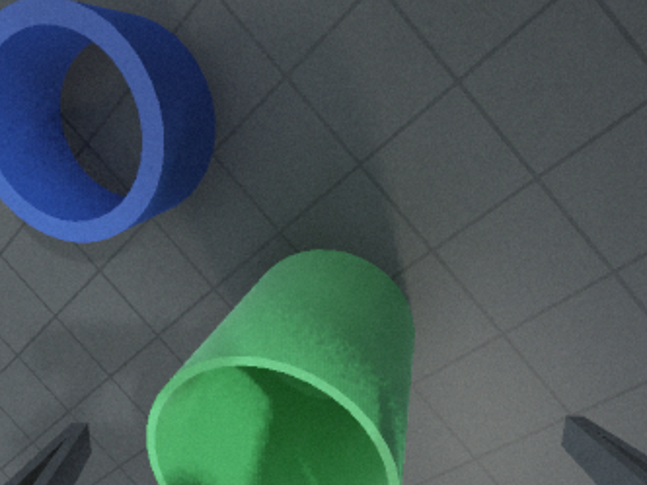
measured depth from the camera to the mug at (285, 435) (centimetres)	22.1
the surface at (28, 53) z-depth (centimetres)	20.0
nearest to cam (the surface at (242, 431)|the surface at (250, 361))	surface at (250, 361)
